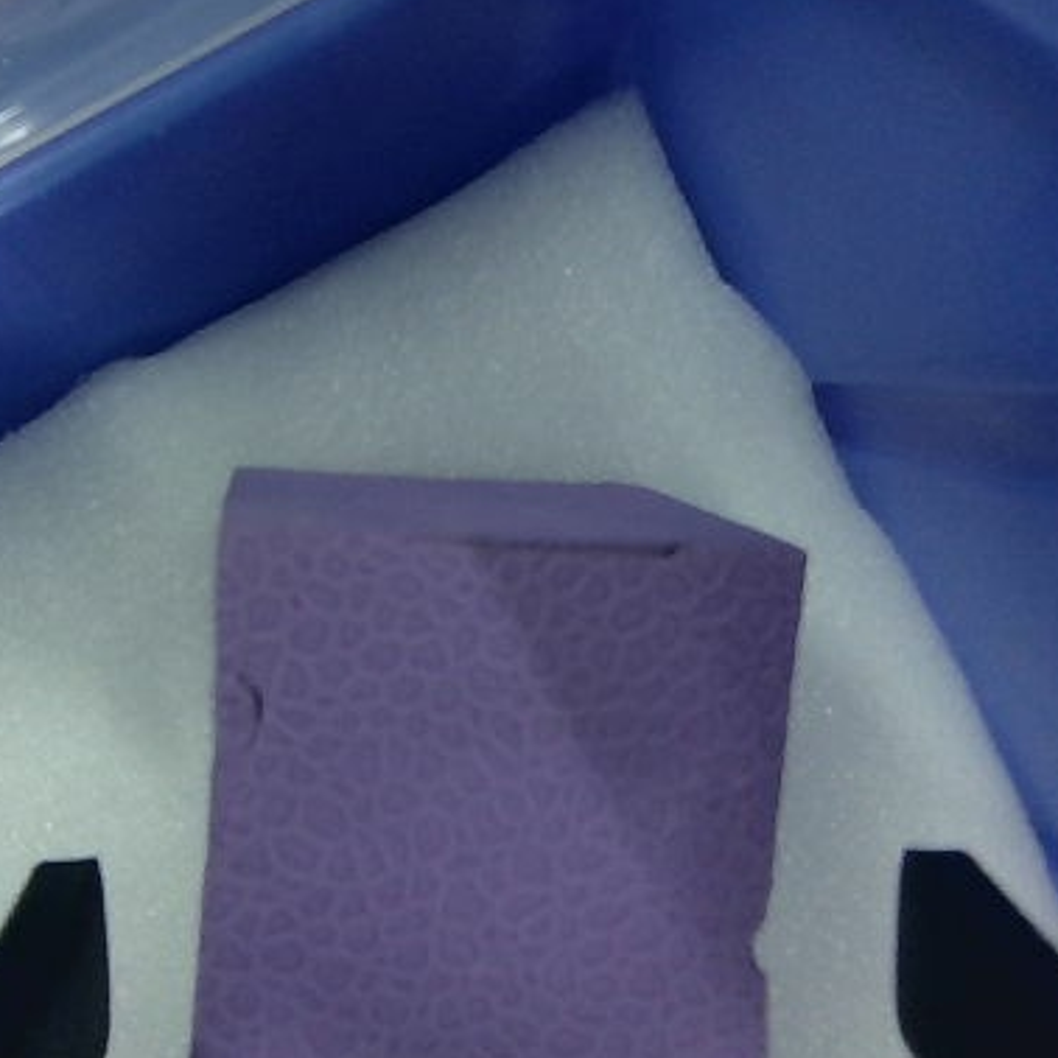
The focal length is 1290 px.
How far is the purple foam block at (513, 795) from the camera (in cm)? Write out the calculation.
Physical size ≈ 5.6 cm
Edge pixels: (214, 778), (776, 811)
Apparent size = √((776 - 214)² + (811 - 778)²) = 563 px
Depth = focal length × physical size / apparent size = 1290 × 5.6 / 563 = 12.8 cm
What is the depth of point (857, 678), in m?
0.192
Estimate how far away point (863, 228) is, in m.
0.150
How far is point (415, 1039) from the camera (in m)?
0.129
